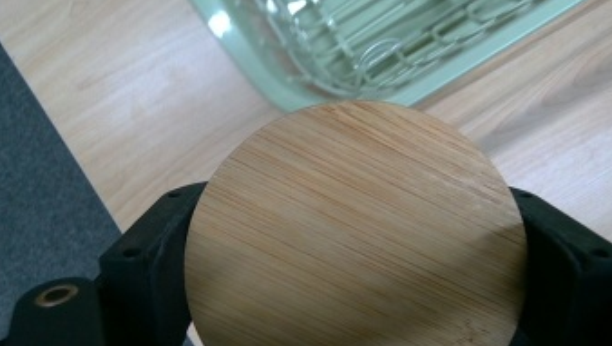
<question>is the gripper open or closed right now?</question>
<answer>open, around the round wooden piece</answer>
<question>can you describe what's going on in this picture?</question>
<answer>a round, flat wooden piece with a fine striped grain fills the lower middle, with black gripper parts on either side of it. behind it is a pale green tray with a wire rack or basket in it, on a light wood-look surface. a dark grey textured area shows along the left edge.</answer>
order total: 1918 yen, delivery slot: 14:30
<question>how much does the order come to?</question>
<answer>1918 yen</answer>
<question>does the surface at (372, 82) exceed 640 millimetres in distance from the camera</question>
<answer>No.</answer>
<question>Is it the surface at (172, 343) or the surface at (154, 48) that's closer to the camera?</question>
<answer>The surface at (172, 343).</answer>
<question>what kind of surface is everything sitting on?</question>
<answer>it's a light surface with a wood grain look.</answer>
